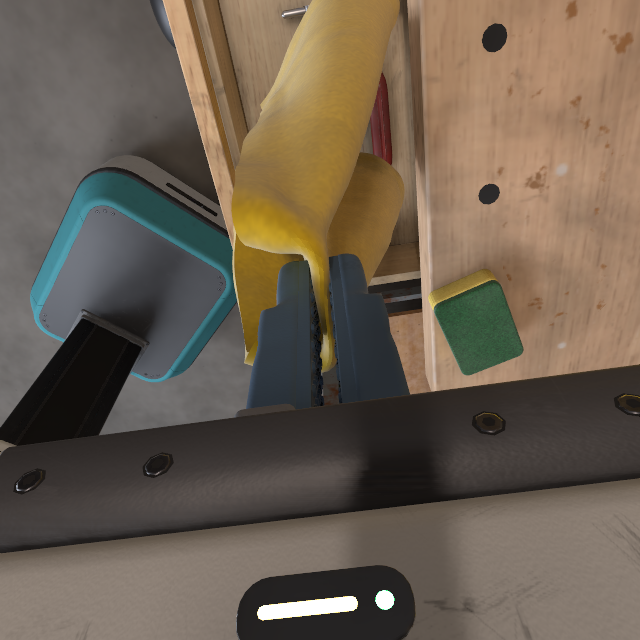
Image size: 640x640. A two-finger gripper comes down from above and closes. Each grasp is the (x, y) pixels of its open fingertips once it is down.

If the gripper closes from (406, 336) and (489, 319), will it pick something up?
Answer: No

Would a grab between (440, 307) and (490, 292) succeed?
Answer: No

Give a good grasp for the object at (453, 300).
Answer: [[432, 335], [515, 301]]

